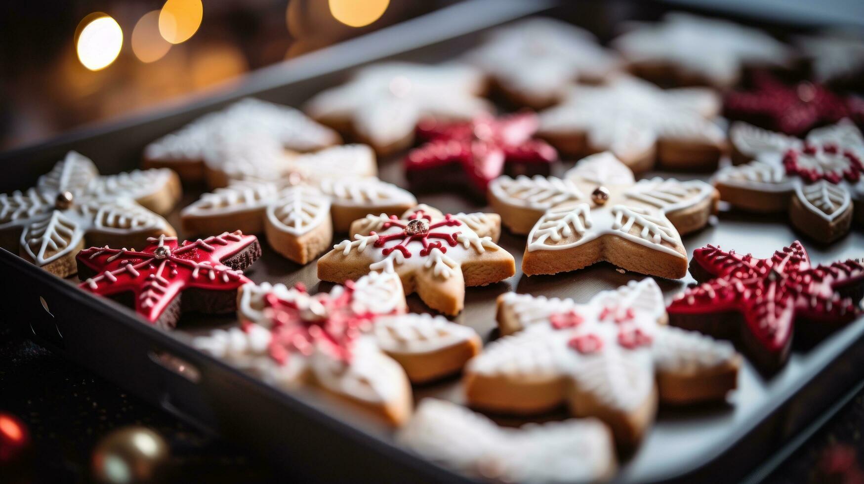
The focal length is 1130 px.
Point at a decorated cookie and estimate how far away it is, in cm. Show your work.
Pixel: (343, 342)
Edges: (198, 337), (473, 355)
Apparent span = √((473 − 198)² + (355 − 337)²) = 276 px
Physical span ≈ 8.0 cm
Distance = focal length × physical span / apparent span = 1130 × 8.0 / 276 = 32.8 cm
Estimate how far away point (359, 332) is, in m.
0.33
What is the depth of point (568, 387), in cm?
31.7
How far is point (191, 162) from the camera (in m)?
0.45
